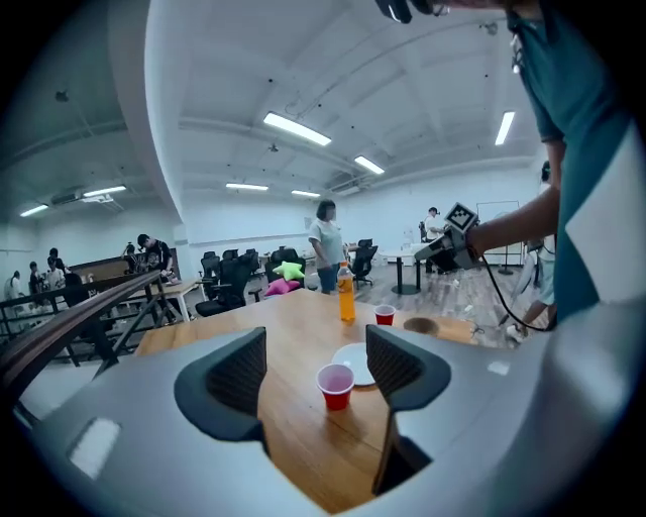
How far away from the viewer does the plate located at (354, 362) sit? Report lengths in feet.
1.2 feet.
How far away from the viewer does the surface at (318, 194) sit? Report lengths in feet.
19.0 feet.
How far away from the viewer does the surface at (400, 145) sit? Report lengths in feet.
12.2 feet.
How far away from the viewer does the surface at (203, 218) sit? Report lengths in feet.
14.2 feet.
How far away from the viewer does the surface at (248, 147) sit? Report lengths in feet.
10.1 feet.
